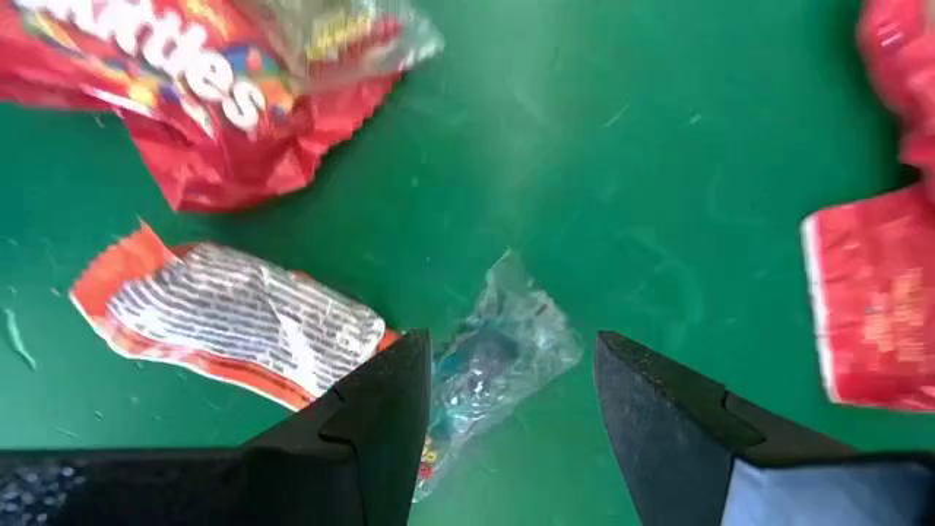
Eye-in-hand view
How far must I translate sideways so my jaws align with the orange-red candy wrapper at <193, 306> (centimeters)? left by 7.8 cm
Is the red packet at <871, 234> leftward or rightward of the gripper? right
How much reach is still needed along the approach axis to get level with the red packet at <871, 234> (centimeters)? 4.7 cm
